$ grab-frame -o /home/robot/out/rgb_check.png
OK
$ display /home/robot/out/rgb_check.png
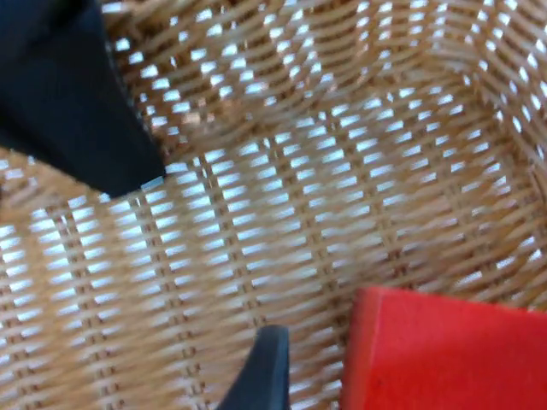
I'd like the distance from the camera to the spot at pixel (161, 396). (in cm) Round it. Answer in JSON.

{"result_cm": 17}

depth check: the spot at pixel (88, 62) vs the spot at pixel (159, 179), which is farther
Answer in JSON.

{"result": "spot at pixel (159, 179)"}

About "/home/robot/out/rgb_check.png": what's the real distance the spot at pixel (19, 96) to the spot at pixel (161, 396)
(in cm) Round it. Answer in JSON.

{"result_cm": 10}

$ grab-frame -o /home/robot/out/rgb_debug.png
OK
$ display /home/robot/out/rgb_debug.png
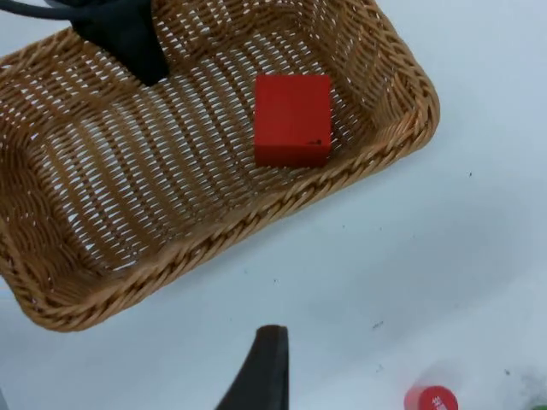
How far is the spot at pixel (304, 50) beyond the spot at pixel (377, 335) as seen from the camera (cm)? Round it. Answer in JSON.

{"result_cm": 8}

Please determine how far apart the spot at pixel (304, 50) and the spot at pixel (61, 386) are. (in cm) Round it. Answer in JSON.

{"result_cm": 40}

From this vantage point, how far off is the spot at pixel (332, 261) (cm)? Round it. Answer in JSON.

{"result_cm": 49}

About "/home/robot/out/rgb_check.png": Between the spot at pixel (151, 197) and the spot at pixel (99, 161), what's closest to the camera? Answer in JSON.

{"result": "spot at pixel (99, 161)"}

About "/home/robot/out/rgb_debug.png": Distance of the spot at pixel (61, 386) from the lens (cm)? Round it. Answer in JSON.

{"result_cm": 46}

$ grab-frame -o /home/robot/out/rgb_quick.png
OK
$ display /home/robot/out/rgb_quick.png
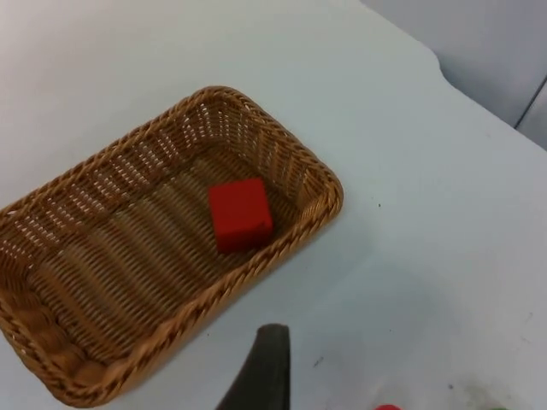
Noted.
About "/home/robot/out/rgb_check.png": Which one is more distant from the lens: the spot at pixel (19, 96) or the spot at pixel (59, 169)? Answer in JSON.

{"result": "spot at pixel (59, 169)"}

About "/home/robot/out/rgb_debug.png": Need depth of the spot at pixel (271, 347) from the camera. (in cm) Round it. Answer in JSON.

{"result_cm": 10}

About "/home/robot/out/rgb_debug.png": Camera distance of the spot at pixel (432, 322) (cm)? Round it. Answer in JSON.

{"result_cm": 47}

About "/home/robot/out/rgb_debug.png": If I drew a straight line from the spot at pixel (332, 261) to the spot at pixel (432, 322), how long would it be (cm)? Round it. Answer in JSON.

{"result_cm": 10}

